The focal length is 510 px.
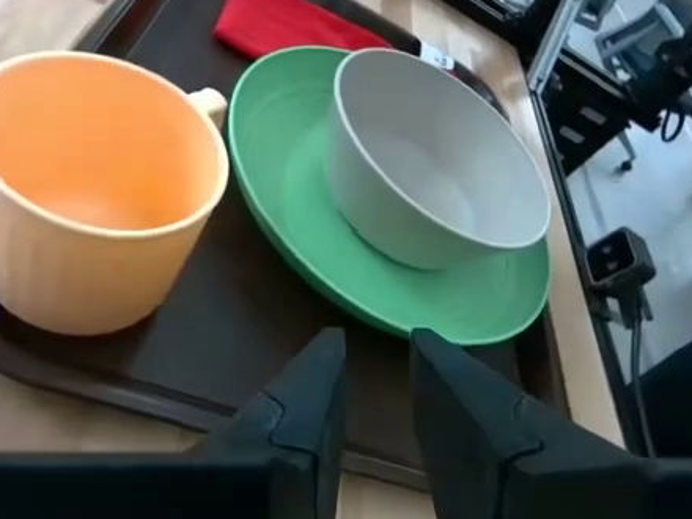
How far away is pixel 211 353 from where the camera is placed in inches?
9.88

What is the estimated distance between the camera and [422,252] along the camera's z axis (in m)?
0.310

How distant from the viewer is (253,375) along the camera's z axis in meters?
0.256

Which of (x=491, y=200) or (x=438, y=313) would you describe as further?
(x=491, y=200)

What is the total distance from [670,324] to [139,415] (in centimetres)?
259.5

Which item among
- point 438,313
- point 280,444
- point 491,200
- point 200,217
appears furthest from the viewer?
point 491,200

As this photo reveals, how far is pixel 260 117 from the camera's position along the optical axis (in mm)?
334

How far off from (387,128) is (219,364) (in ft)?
0.765

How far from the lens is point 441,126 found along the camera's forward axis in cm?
40.3

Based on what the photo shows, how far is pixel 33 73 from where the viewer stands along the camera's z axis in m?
0.181

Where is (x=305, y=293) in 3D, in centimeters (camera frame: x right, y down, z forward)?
(-2.4, 2.0, 30.1)

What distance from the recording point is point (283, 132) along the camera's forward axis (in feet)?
1.161

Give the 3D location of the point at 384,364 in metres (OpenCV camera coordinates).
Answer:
(0.023, 0.062, 0.301)

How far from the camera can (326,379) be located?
8.0cm

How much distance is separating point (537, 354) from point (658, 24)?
314.7 cm

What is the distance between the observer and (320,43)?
1.499 ft

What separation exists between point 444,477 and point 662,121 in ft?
3.022

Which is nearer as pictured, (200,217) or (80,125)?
(200,217)

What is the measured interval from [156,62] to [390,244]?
0.203 m

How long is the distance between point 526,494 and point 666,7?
3567mm

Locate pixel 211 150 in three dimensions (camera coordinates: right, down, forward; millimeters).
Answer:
(-54, -43, 202)

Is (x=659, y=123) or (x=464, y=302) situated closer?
(x=464, y=302)

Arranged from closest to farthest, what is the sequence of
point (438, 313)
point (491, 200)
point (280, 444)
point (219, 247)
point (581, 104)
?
point (280, 444)
point (219, 247)
point (438, 313)
point (491, 200)
point (581, 104)
